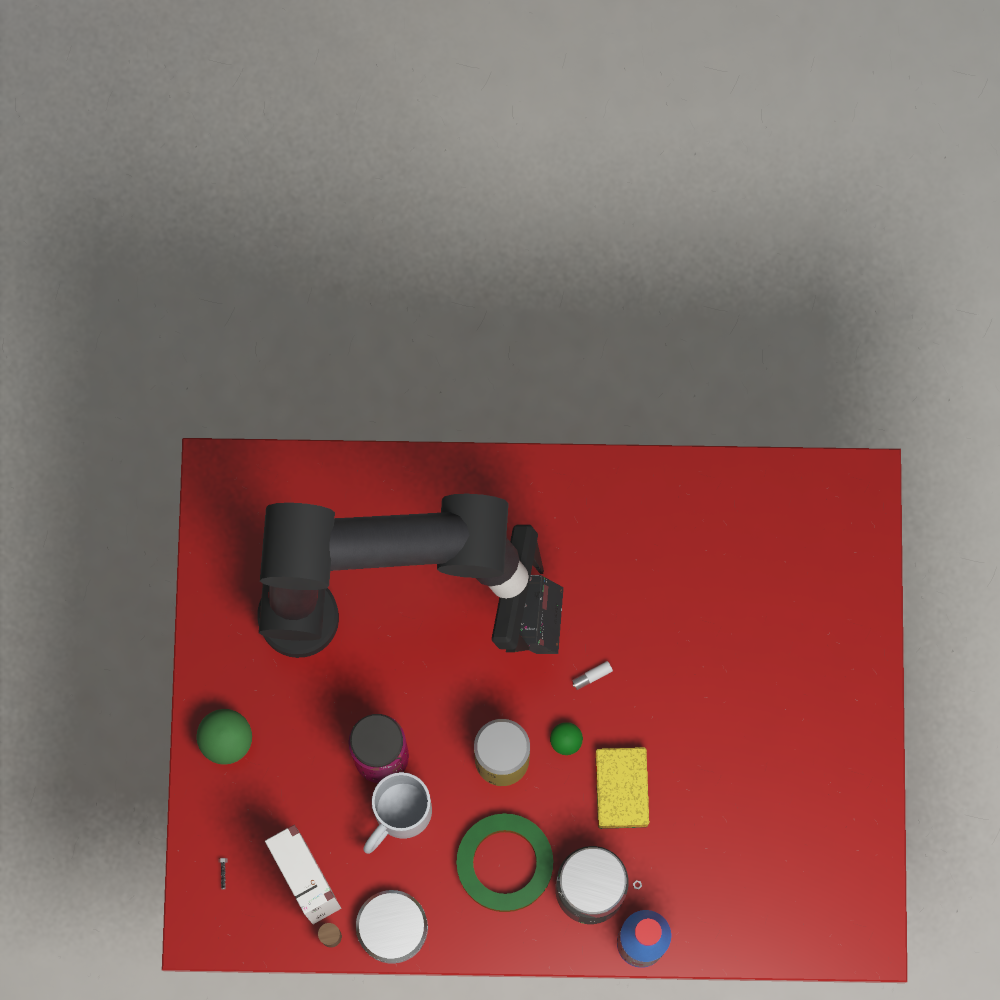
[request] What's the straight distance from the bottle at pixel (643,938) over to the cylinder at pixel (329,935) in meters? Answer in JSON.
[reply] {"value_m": 0.39}
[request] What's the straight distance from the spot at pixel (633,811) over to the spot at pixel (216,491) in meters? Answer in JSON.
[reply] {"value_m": 0.65}
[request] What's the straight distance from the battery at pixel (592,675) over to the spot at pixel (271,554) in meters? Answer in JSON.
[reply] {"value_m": 0.60}
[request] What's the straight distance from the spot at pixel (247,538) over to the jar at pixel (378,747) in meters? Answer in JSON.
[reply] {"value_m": 0.36}
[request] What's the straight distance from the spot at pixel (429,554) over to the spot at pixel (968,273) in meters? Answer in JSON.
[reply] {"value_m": 1.54}
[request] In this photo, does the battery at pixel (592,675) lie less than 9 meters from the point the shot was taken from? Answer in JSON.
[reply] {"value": true}
